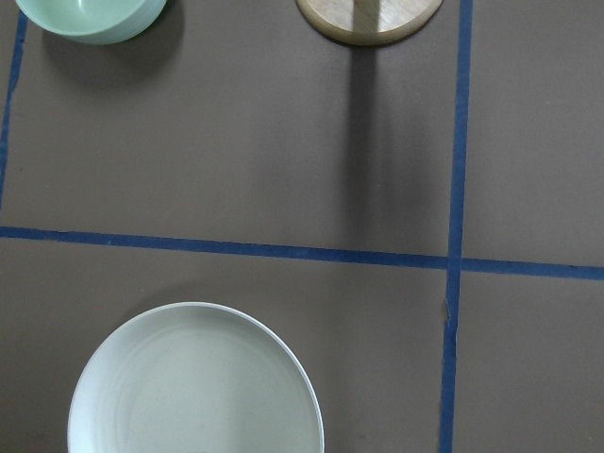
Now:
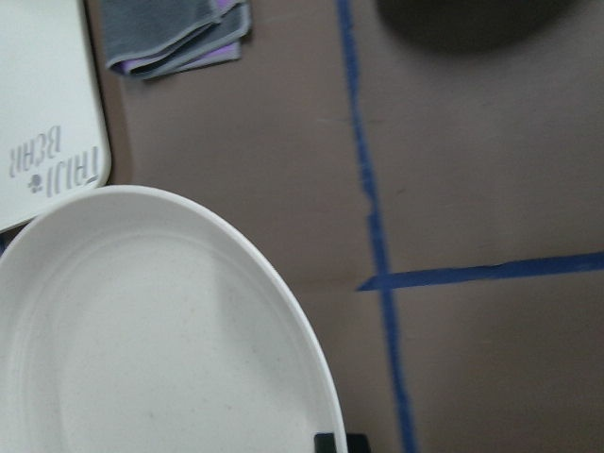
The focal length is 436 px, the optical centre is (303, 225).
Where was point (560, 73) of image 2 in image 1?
[103, 123]
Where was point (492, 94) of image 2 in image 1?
[61, 126]
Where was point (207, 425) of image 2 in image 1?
out of view
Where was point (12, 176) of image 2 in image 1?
out of view
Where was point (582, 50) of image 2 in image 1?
[119, 111]
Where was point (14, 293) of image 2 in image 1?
out of view
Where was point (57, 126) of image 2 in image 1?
out of view
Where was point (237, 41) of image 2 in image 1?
out of view
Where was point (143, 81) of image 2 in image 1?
out of view
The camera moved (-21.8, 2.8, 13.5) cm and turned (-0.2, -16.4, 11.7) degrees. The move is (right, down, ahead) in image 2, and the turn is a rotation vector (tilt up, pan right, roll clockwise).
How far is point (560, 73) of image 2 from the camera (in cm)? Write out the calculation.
Match in image 1: (103, 123)
Lens distortion: small
Corrected for the turn = (103, 123) rotated by (0.2, 16.4, -11.7) degrees = (224, 157)
Disparity in x = 224 - 560 = -336 px
Pixels from centre = 224 - 303 = -79 px
Depth = (focal length * move right - pixels from centre * move ahead) / disparity = (436 * (-21.8) - (-79) * 13.5) / (-336) = (-9504.8 - (-1066.5)) / (-336) = -8438.3 / (-336) = 25.1 cm
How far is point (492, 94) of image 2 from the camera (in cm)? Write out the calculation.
Match in image 1: (61, 126)
Lens distortion: small
Corrected for the turn = (61, 126) rotated by (0.2, 16.4, -11.7) degrees = (192, 169)
Disparity in x = 192 - 492 = -300 px
Pixels from centre = 192 - 303 = -111 px
Depth = (focal length * move right - pixels from centre * move ahead) / disparity = (436 * (-21.8) - (-111) * 13.5) / (-300) = (-9504.8 - (-1498.5)) / (-300) = -8006.3 / (-300) = 26.7 cm
